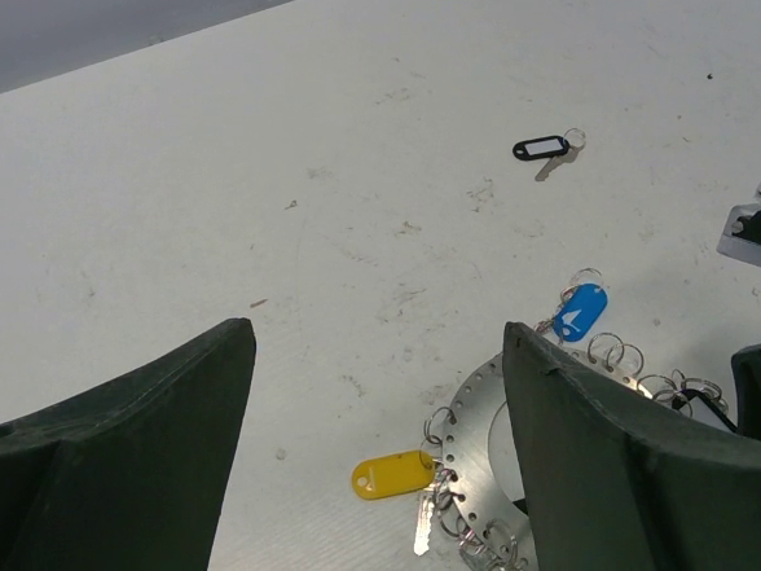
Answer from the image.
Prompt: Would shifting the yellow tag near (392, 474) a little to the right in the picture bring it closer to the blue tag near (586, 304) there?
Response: yes

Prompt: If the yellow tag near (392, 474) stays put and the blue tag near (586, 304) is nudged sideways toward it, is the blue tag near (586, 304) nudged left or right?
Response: left

